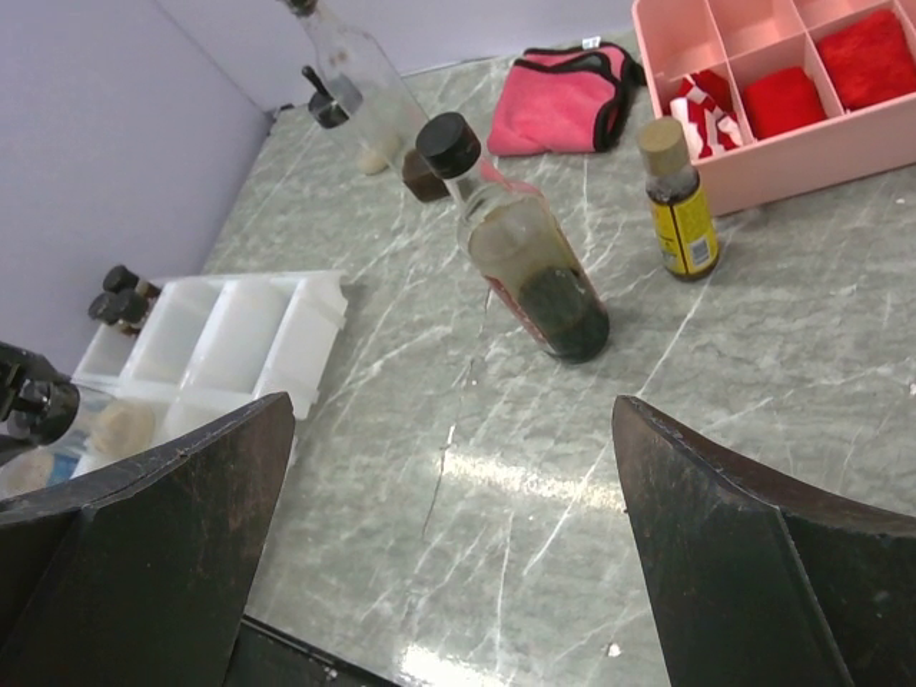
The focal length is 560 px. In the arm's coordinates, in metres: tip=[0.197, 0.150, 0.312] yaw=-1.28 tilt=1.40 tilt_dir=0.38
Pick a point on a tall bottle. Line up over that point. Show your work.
Tall bottle: at (510, 235)
Where the gripper would land: (670, 556)
Offset right in the picture ≈ -0.038 m
Offset up in the picture ≈ 0.170 m
Picture right, in the arm's axes = (cos(yaw), sin(yaw)) = (cos(-1.28), sin(-1.28)) = (0.287, -0.958)
Picture up, in the arm's axes = (-sin(yaw), cos(yaw)) = (0.958, 0.287)
Move = offset right × picture right + offset up × picture up = -0.038 × (0.287, -0.958) + 0.170 × (0.958, 0.287) = (0.152, 0.085) m
Goal = tip + move = (0.197, 0.150) + (0.152, 0.085) = (0.349, 0.235) m
Length of the move = √(0.152² + 0.085²) = 0.174 m
Lined up to begin with (within 0.02 m)? 0.174 ≥ 0.02, so no
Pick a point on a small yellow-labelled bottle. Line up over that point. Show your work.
Small yellow-labelled bottle: at (684, 229)
Where the gripper would land: (670, 556)
Offset right in the picture ≈ 0.058 m
Offset up in the picture ≈ 0.215 m
Picture right, in the arm's axes = (cos(yaw), sin(yaw)) = (cos(-1.28), sin(-1.28)) = (0.287, -0.958)
Picture up, in the arm's axes = (-sin(yaw), cos(yaw)) = (0.958, 0.287)
Move = offset right × picture right + offset up × picture up = 0.058 × (0.287, -0.958) + 0.215 × (0.958, 0.287) = (0.223, 0.006) m
Goal = tip + move = (0.197, 0.150) + (0.223, 0.006) = (0.420, 0.156) m
Length of the move = √(0.223² + 0.006²) = 0.223 m
Lined up to begin with (within 0.02 m)? 0.223 ≥ 0.02, so no
